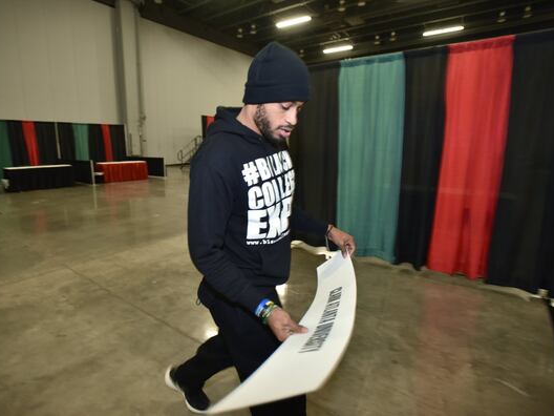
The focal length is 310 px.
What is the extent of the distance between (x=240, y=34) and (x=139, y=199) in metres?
9.79

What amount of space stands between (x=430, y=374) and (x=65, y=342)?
2.15 meters

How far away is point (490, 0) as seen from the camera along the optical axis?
360 inches

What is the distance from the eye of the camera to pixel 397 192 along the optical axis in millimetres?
3038

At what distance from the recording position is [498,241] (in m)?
2.59

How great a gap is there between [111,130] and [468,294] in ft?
36.0

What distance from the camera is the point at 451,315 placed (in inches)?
88.8

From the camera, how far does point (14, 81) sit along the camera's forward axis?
836 centimetres

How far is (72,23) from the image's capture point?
30.4 ft

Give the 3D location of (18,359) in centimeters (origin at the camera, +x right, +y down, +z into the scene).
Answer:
(-147, 86, 172)

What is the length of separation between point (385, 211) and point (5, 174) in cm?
812

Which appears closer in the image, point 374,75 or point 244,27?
point 374,75

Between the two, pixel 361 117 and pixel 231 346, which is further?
pixel 361 117

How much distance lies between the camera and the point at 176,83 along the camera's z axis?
40.6 feet

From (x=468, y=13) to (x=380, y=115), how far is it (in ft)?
33.4

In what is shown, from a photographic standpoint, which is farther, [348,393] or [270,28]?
[270,28]

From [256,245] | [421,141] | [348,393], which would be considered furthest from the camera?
[421,141]

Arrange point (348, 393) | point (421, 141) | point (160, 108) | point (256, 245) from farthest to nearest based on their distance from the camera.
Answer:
point (160, 108) > point (421, 141) > point (348, 393) > point (256, 245)

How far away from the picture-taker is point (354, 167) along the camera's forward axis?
10.6ft

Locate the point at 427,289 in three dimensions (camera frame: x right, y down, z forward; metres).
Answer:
(1.28, 0.69, 2.64)

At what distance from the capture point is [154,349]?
185 centimetres

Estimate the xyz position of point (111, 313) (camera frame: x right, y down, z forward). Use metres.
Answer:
(-1.21, 0.77, 2.22)

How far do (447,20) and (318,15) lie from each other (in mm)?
4758
